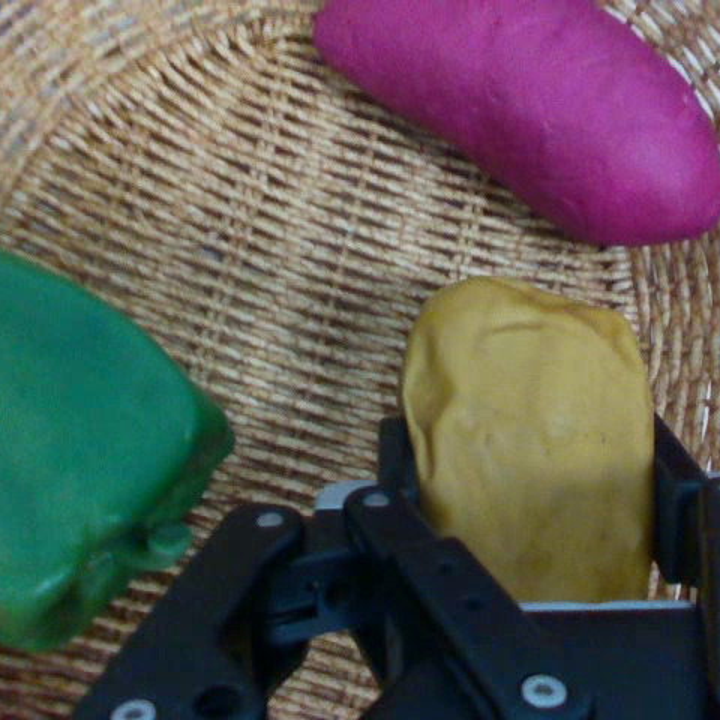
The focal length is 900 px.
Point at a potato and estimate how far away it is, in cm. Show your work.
Position in the image: (531, 434)
Endpoints: (411, 437), (652, 442)
Size in the image = √((652 − 411)² + (442 − 437)²) = 241 px
True size ≈ 4.5 cm
Distance = focal length × true size ÷ size in the image = 900 × 4.5 ÷ 241 = 16.8 cm
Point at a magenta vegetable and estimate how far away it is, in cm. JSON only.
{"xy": [531, 107], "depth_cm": 21.9}
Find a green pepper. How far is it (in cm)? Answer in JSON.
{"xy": [27, 434], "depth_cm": 17.1}
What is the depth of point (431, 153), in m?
0.260
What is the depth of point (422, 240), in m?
0.254
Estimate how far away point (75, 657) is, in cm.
22.2
